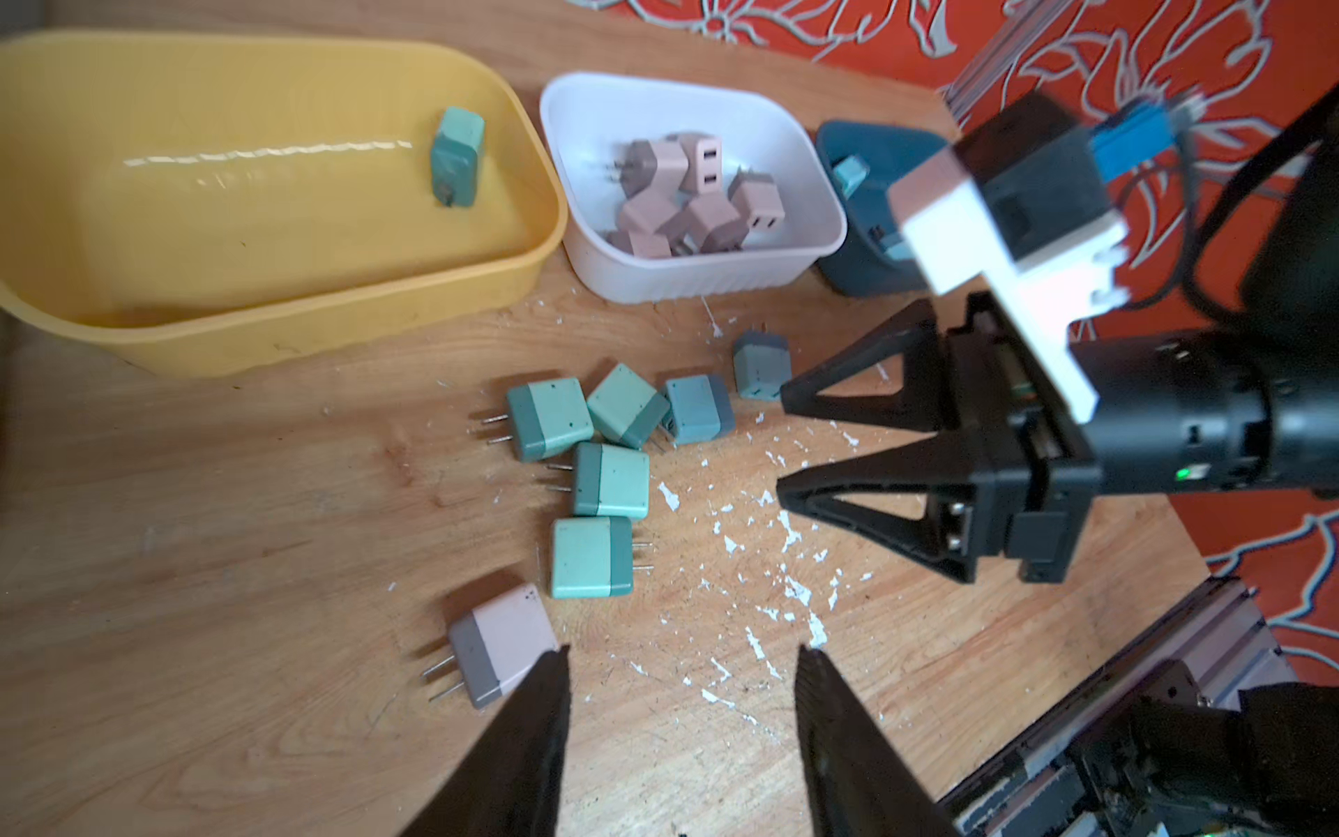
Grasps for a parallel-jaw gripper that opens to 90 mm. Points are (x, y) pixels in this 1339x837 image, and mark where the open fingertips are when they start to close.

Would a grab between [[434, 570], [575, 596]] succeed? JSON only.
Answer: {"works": false, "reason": "slips"}

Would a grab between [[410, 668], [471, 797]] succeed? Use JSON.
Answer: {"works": false, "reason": "misses"}

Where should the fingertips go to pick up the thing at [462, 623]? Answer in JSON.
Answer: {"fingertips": [[467, 585], [524, 699]]}

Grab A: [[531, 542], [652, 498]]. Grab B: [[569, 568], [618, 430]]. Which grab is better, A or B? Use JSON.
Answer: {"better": "A", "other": "too_narrow"}

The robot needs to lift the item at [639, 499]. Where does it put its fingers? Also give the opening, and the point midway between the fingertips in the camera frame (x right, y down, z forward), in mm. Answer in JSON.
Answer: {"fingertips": [[527, 525], [654, 467]], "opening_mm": 89, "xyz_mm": [-51, 53, 297]}

